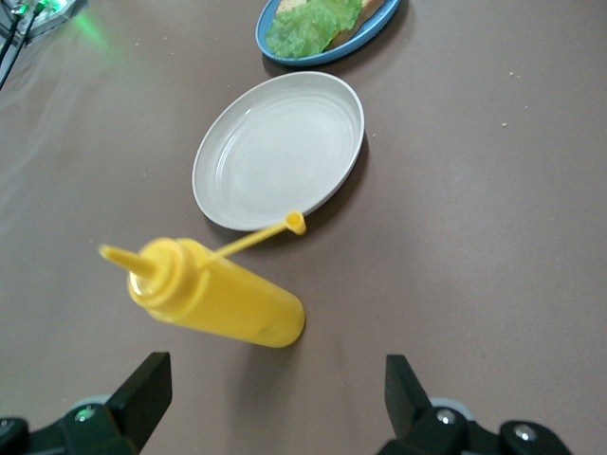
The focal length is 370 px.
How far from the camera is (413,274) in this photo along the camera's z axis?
0.961ft

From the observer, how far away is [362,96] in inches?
15.62

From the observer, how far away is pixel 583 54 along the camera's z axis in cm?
31.4

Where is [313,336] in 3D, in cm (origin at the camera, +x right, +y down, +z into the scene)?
(0.6, 8.9, 30.4)

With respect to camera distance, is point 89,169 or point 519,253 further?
point 89,169

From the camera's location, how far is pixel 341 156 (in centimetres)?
36.0

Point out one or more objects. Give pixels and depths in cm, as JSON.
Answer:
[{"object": "bottle", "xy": [218, 297], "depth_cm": 20.8}, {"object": "cream plate", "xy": [282, 150], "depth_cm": 40.2}]

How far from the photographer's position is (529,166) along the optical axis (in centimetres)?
29.2

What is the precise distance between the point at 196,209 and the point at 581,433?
38.5 cm

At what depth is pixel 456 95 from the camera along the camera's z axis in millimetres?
349

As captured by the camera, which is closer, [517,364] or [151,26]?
[517,364]

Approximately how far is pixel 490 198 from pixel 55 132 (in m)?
0.718

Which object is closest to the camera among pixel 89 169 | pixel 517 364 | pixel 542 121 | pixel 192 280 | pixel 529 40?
pixel 192 280

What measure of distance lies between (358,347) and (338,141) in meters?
0.201

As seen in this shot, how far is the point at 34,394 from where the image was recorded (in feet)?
1.327

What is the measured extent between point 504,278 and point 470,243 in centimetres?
3.5

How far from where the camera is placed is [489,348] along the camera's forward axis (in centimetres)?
25.0

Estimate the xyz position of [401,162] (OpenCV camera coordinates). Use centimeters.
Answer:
(8.9, -6.2, 34.1)
